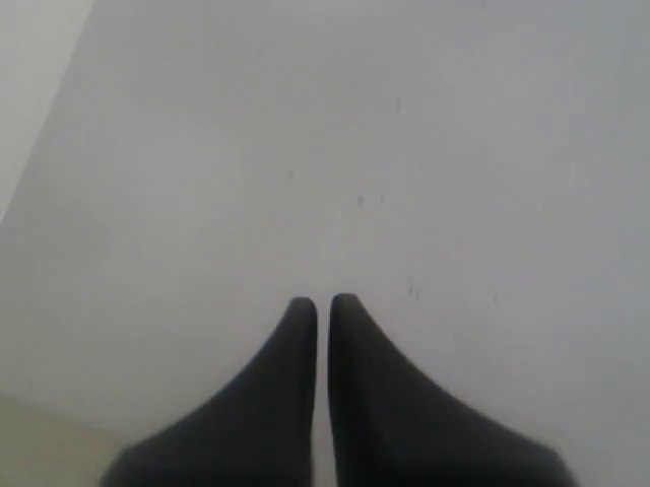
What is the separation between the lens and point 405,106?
568mm

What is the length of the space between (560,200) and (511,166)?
0.225 feet

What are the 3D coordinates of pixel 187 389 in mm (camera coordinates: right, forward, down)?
(-173, 641, 214)

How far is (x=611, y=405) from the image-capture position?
1.991 ft

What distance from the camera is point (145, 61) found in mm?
573

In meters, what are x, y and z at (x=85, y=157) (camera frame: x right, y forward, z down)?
(-0.280, 0.594, -0.075)

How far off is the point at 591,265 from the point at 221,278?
0.436 metres

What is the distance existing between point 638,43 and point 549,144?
0.471 ft

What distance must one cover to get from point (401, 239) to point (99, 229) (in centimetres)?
36.5

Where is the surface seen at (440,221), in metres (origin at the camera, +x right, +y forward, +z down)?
(0.137, 0.583, 0.001)

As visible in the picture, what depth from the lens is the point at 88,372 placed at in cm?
65.2

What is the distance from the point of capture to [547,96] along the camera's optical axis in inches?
22.19

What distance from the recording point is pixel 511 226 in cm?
58.2

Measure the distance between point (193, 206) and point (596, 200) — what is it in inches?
18.40

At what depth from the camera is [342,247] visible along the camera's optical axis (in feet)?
1.942

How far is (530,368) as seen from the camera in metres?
0.604

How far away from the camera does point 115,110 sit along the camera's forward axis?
583 millimetres

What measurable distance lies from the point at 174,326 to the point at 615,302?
53.1cm
